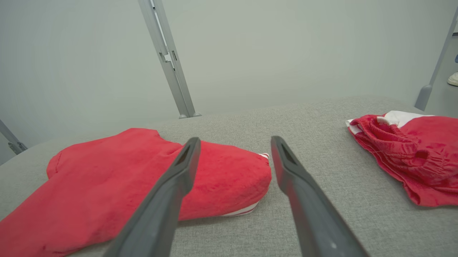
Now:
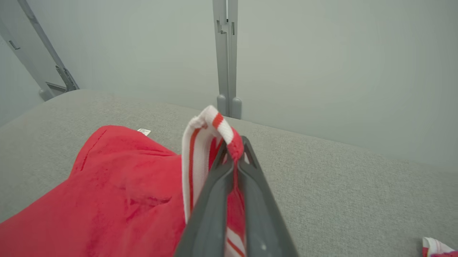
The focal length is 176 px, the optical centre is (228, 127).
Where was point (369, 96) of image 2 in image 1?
[293, 75]
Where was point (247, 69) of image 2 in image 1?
[196, 85]
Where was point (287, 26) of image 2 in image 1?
[215, 43]
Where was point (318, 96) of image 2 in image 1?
[259, 88]
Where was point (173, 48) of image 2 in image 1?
[128, 87]
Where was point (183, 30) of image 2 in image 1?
[133, 69]
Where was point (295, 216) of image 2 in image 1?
[254, 143]
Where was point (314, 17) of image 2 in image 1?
[231, 31]
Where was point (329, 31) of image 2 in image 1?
[245, 38]
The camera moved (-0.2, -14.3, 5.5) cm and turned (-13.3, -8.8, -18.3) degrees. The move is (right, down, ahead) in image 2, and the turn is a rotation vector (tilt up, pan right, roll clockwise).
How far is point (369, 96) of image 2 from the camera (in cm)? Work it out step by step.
Match in image 1: (293, 75)
Lens distortion: small
Without the rotation = (293, 75) rotated by (13.3, 8.8, 18.3) degrees = (357, 54)
Parallax in y = 54 − 96 = -42 px
Pixels from centre = 54 − 127 = -73 px
Depth = (focal length × move down − pixels from centre × move ahead) ÷ parallax = (176 × (-14.3) − (-73) × 5.5) ÷ (-42) = (-2516.8 − (-401.5)) ÷ (-42) = -2115.3 ÷ (-42) = 50.4 cm
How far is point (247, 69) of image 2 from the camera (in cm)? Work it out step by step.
Match in image 1: (196, 85)
Lens distortion: small
Without the rotation = (196, 85) rotated by (13.3, 8.8, 18.3) degrees = (244, 35)
Parallax in y = 35 − 69 = -34 px
Pixels from centre = 35 − 127 = -92 px
Depth = (focal length × move down − pixels from centre × move ahead) ÷ parallax = (176 × (-14.3) − (-92) × 5.5) ÷ (-34) = (-2516.8 − (-506)) ÷ (-34) = -2010.8 ÷ (-34) = 59.1 cm
